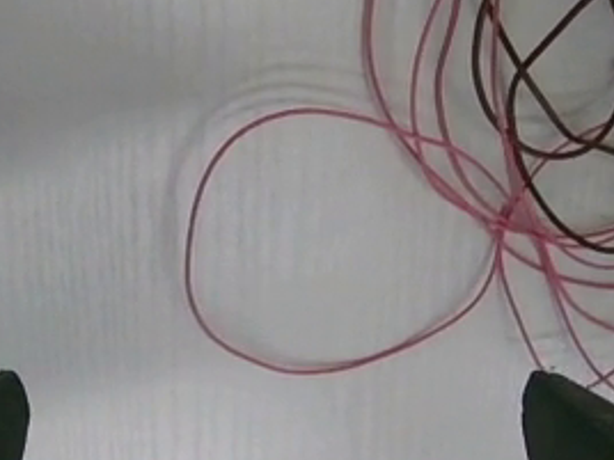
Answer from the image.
Q1. What is the distance between the camera and point (x=65, y=115)? Reply in plain English.
A1. Point (x=65, y=115) lies at roughly 19.3 centimetres from the camera.

Q2. Estimate the camera's range to point (x=140, y=110). Reply in plain English.
A2. Looking through the camera, point (x=140, y=110) is about 19.9 centimetres away.

Q3. What's the depth to point (x=170, y=106)? Reply in plain English.
A3. Judging by eye, point (x=170, y=106) is 20.1 centimetres from the camera.

Q4. Camera-to-point (x=175, y=179) range? Reply in plain English.
A4. The distance between the lens and point (x=175, y=179) is 20.8 centimetres.

